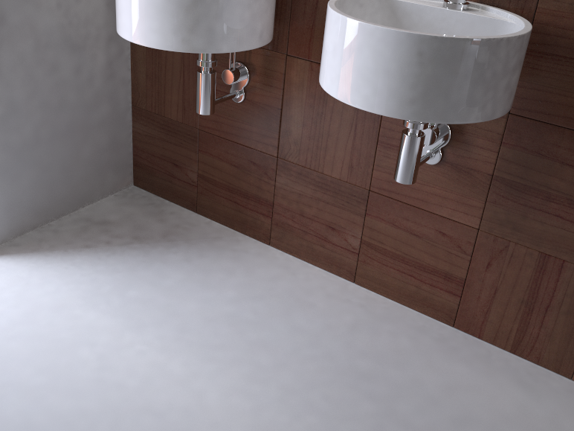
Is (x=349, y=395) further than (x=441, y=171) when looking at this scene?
No

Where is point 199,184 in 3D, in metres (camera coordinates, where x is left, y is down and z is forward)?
(0.30, -0.11, 2.24)

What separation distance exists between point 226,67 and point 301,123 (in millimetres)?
302

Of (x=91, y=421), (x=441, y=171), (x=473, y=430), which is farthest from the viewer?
(x=441, y=171)

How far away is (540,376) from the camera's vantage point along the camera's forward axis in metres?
1.73

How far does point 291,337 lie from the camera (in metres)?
1.77

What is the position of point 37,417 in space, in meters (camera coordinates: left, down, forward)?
(0.55, 0.45, 1.45)

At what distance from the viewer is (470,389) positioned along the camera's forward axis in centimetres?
167

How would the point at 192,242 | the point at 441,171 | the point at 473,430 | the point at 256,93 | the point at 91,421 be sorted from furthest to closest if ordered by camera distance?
the point at 192,242 → the point at 256,93 → the point at 441,171 → the point at 473,430 → the point at 91,421

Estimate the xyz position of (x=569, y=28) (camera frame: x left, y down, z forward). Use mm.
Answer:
(-604, -399, 1430)

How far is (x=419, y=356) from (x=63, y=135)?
4.20 feet

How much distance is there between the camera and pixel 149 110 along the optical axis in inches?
88.7

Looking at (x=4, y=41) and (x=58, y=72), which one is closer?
(x=4, y=41)

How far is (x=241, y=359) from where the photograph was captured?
5.50ft

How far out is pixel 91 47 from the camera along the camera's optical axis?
2.05 meters

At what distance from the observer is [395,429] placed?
1525mm

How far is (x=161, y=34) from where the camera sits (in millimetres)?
1548

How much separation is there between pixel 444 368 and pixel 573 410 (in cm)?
31

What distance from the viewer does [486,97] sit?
4.19 ft

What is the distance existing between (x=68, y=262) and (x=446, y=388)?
44.8 inches

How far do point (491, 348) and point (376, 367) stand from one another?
0.34 m

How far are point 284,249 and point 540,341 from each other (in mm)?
796

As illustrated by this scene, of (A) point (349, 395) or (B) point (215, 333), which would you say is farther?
(B) point (215, 333)
